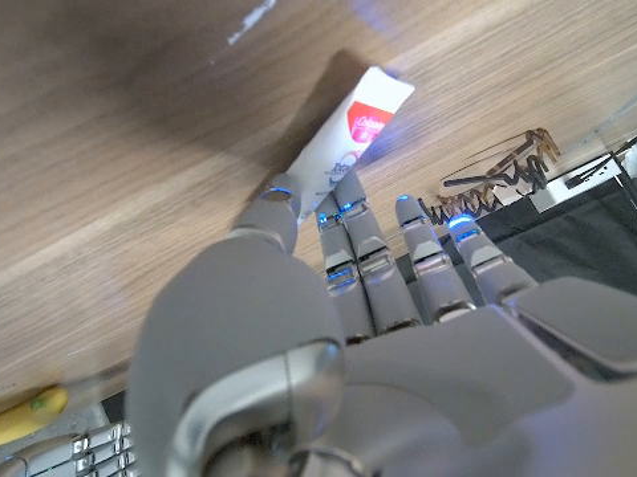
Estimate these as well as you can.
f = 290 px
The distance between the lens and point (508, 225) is 0.745 meters.
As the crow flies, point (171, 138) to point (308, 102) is 0.057 meters.
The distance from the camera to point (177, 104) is 0.105 meters.
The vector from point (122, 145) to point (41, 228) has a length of 0.060 meters.
